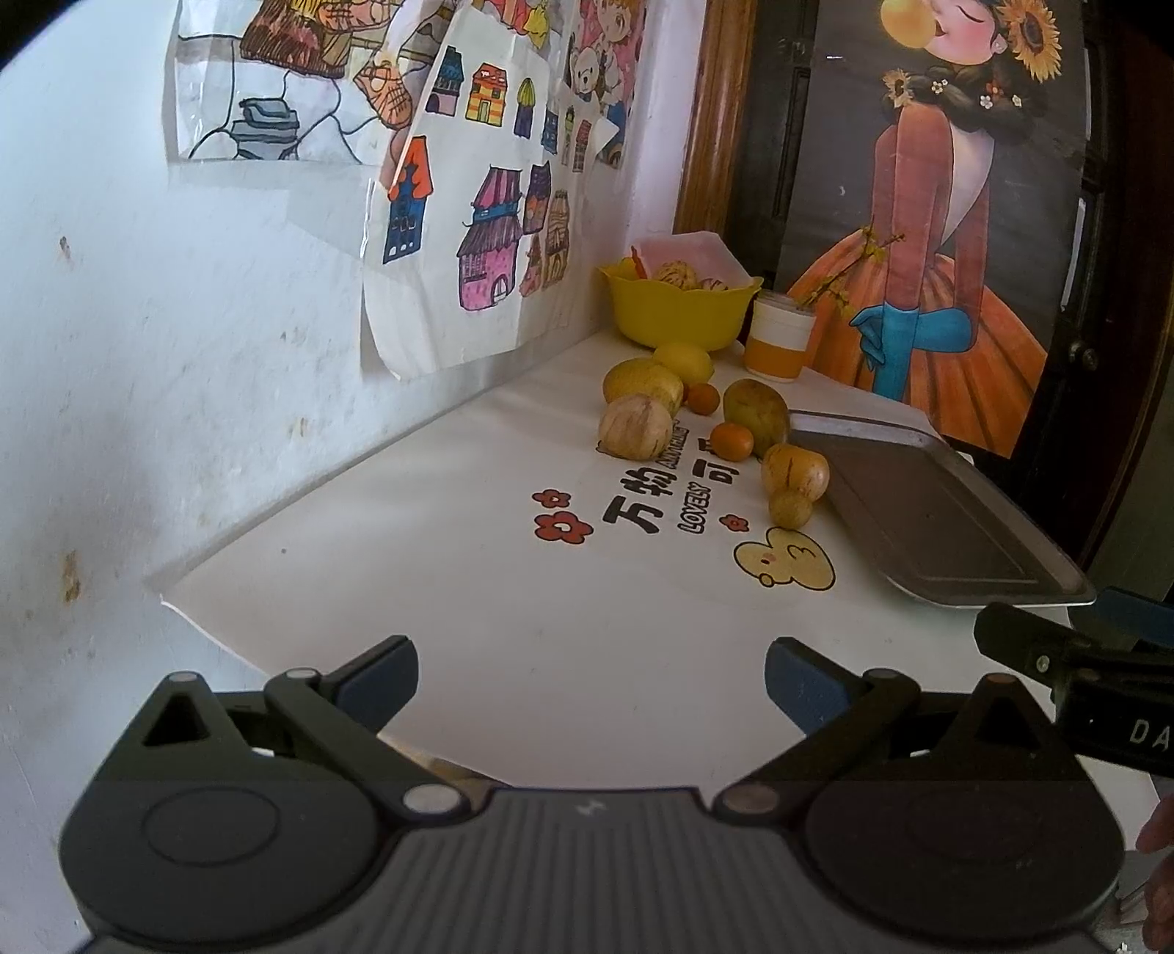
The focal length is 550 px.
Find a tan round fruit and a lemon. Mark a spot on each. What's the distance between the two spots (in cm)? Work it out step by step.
Tan round fruit: at (637, 425), depth ≈ 34.9 cm
Lemon: at (690, 362), depth ≈ 49.2 cm
Gap in the image plane ≈ 10.5 cm
Depth gap = 49.2 - 34.9 = 14.3 cm
Total distance = √(gap in the image plane² + depth gap²) = √(10.5² + 14.3²) = 17.7 cm
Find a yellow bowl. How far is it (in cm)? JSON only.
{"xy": [654, 312], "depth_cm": 60.5}
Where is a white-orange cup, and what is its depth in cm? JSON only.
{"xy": [780, 329], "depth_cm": 60.3}
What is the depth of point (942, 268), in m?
0.767
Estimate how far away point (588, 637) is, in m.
0.213
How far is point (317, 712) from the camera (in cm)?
7.5
